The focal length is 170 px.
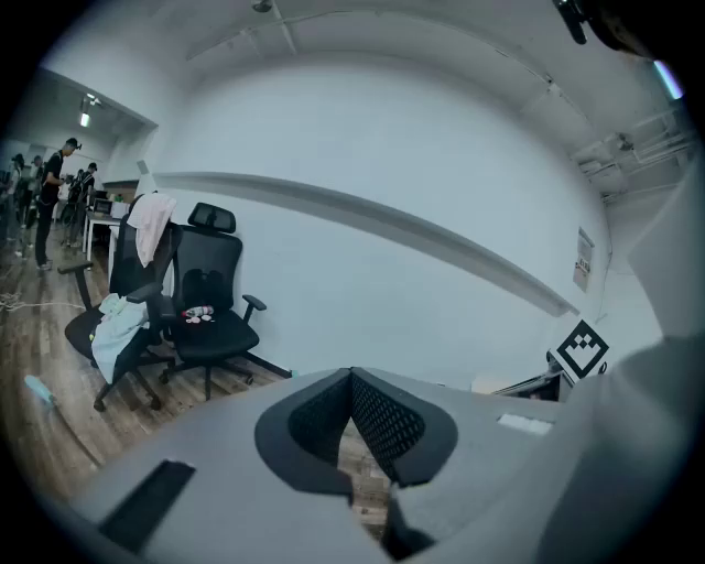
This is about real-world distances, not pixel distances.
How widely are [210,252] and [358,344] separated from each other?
1.258 m

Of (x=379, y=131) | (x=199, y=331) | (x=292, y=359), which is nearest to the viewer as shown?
(x=199, y=331)

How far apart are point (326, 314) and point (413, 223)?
0.867 metres

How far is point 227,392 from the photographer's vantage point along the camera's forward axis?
0.880m

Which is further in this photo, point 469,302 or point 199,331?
point 469,302

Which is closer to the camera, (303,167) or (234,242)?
(303,167)

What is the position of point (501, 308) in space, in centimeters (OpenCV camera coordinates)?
(117.5, 20.2, 104.8)

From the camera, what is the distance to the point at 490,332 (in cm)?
107.4

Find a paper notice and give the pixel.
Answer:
(581,259)

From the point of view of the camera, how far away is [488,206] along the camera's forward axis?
84.3 centimetres

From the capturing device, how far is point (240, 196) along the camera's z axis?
1.140 m

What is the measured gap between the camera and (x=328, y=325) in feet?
3.875

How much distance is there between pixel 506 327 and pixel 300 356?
169.7 centimetres

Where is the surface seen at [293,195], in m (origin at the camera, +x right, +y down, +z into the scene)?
(-0.428, -0.642, 1.100)

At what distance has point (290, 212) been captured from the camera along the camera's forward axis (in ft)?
3.666

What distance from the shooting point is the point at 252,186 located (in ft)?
3.671

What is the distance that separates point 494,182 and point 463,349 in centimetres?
123.4

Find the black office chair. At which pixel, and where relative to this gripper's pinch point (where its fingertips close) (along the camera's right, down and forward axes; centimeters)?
(209, 296), offset (-102.8, 4.4, 87.4)

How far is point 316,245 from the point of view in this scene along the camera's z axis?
3.695ft
